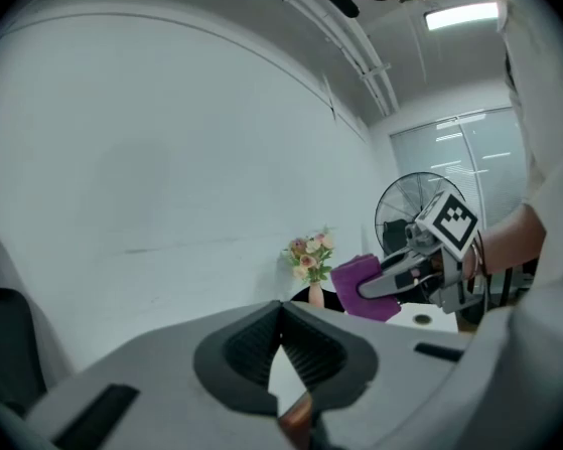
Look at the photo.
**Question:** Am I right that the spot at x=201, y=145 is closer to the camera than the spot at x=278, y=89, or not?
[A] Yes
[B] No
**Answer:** A

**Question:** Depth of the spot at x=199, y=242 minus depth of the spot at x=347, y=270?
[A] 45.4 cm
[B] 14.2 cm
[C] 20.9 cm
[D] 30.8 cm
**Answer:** C

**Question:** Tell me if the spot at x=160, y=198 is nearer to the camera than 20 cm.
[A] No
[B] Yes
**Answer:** A

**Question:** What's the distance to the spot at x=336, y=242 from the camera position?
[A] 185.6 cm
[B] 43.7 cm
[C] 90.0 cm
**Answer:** C

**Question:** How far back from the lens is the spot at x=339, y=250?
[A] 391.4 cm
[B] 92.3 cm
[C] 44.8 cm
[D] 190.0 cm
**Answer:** B

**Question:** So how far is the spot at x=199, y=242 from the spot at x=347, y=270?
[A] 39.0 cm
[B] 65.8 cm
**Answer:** A

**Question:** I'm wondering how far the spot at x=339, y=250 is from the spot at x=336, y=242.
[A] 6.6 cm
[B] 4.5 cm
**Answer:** A

